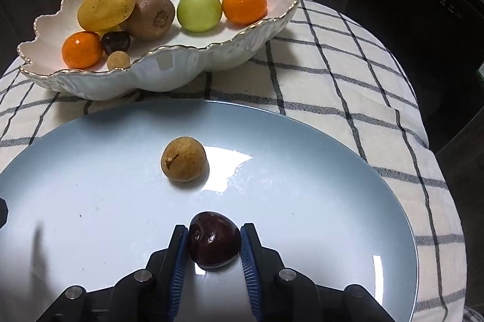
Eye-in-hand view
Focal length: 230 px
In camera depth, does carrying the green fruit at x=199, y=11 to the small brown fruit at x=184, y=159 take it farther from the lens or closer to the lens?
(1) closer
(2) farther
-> 1
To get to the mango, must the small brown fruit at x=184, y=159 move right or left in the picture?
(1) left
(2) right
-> 1
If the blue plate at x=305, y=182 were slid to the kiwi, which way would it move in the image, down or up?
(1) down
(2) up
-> 2
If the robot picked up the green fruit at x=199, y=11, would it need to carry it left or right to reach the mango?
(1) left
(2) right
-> 1
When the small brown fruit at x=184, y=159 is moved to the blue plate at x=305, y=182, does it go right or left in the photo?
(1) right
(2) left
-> 1
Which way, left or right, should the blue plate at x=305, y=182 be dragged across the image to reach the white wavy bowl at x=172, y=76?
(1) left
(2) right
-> 1
